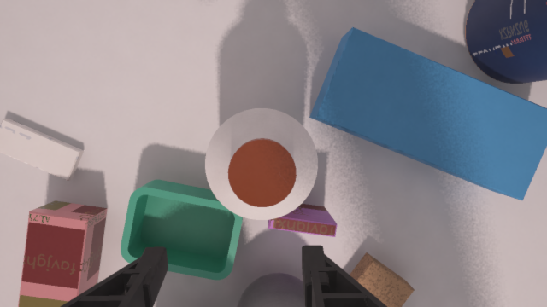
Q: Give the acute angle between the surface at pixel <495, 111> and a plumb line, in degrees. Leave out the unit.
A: 90
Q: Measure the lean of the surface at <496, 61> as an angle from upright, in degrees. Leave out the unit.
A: 0
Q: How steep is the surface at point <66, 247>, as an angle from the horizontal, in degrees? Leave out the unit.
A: 0
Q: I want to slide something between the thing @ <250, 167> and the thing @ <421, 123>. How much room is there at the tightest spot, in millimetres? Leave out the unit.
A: 13
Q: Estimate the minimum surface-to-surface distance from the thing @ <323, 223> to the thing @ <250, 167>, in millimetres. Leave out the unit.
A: 5
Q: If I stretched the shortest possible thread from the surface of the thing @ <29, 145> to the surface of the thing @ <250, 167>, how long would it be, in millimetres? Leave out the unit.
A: 95
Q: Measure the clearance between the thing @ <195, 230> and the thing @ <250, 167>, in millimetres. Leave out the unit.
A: 6
